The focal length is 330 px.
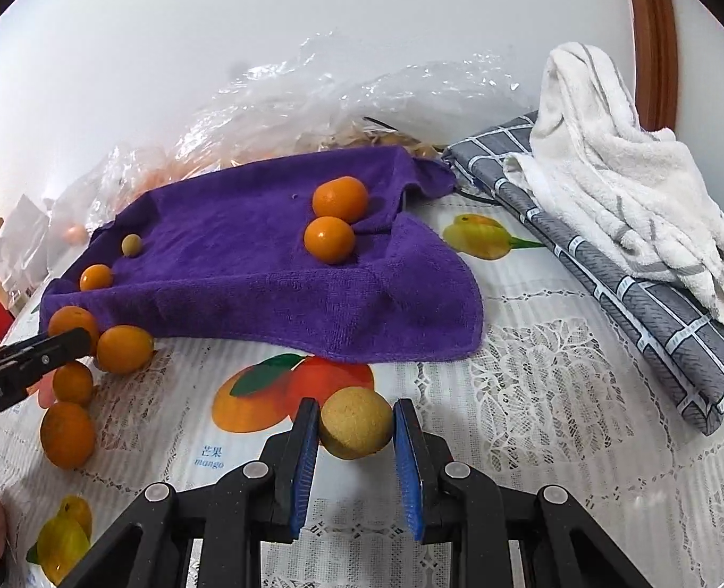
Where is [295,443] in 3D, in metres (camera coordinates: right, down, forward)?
(-0.019, 0.042, 0.085)

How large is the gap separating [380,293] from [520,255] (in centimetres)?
12.0

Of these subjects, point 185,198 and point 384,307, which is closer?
point 384,307

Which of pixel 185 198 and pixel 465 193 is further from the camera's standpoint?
pixel 185 198

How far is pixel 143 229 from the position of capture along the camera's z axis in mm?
328

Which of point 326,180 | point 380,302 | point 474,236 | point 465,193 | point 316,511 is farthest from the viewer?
point 326,180

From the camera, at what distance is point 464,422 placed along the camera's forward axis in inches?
4.97

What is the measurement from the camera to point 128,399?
157 millimetres

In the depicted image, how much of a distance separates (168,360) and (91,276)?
0.152m

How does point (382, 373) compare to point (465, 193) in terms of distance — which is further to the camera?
point (465, 193)

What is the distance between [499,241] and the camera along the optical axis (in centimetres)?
22.3

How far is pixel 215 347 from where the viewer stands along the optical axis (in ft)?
0.588

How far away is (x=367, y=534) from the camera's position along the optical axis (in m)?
0.097

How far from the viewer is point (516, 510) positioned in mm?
60

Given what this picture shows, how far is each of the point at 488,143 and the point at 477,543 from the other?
1.025 ft

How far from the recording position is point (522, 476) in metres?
0.104

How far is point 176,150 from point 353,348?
38.8 cm

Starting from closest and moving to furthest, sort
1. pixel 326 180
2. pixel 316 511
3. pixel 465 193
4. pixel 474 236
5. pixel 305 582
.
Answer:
1. pixel 305 582
2. pixel 316 511
3. pixel 474 236
4. pixel 465 193
5. pixel 326 180

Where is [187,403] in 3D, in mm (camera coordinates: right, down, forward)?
(-94, 57, 151)

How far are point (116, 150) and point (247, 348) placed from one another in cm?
42.9

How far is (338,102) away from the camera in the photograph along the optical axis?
0.320m

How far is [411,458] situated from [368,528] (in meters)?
0.046

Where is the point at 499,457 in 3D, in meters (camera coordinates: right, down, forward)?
(0.056, 0.065, 0.112)
